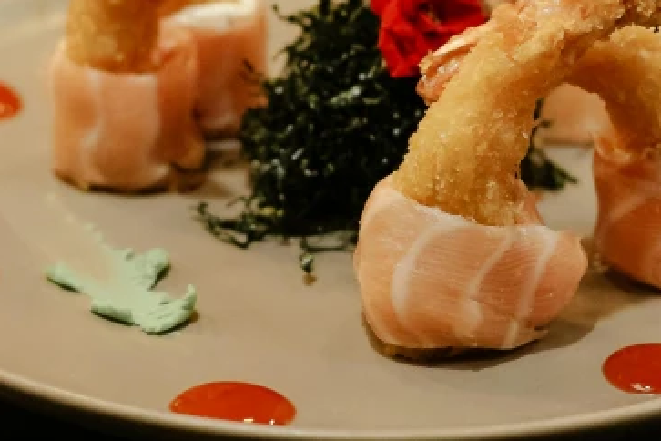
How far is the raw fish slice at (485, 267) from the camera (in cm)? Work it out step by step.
Edge pixels: (353, 264), (587, 264)
Real size ≈ 4.8 cm
Apparent size = 587 − 353 = 234 px
Focal length ≈ 3470 px
Distance = focal length × real size / apparent size = 3470 × 4.8 / 234 = 71.2 cm
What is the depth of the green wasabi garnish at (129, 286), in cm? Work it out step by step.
Edge pixels: (55, 285), (192, 286)
Real size ≈ 2.9 cm
Apparent size = √((192 − 55)² + (286 − 285)²) = 137 px
Distance = focal length × real size / apparent size = 3470 × 2.9 / 137 = 73.5 cm
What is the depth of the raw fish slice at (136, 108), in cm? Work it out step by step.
Edge pixels: (160, 32), (160, 186)
Real size ≈ 3.5 cm
Apparent size = 186 − 32 = 154 px
Distance = focal length × real size / apparent size = 3470 × 3.5 / 154 = 78.9 cm
